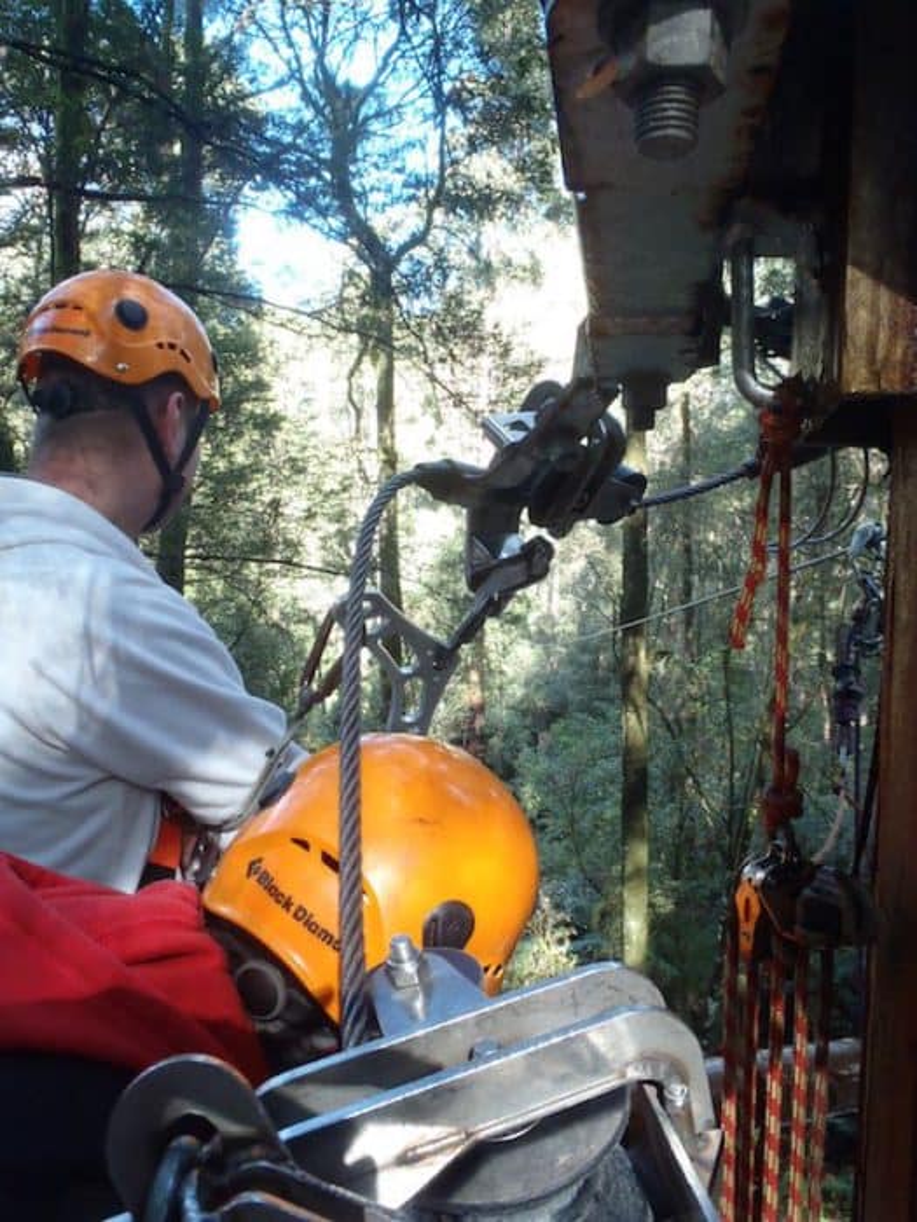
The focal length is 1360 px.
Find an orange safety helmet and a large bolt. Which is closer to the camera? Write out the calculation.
Orange safety helmet: at (407, 863), depth ~ 108.2 cm
Large bolt: at (668, 117), depth ~ 78.1 cm
Comparison: 78.1 < 108.2
Answer: large bolt
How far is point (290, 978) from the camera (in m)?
1.019
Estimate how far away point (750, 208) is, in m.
0.957
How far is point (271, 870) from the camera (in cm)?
105.9
